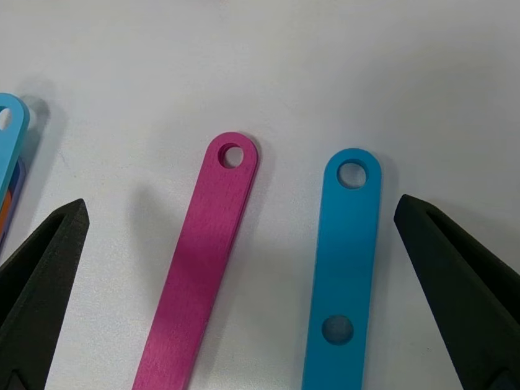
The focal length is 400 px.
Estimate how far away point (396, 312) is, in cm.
13.2
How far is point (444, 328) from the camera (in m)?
0.099
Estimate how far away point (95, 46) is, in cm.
16.2
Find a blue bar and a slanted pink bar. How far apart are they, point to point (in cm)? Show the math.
Blue bar: at (341, 267), depth ≈ 13.0 cm
Slanted pink bar: at (196, 273), depth ≈ 14.2 cm
Offset across the image ≈ 4.7 cm
Depth offset = 14.2 − 13.0 = 1.2 cm
Distance = √(offset across the image² + depth offset²) = √(4.7² + 1.2²) = 4.9 cm
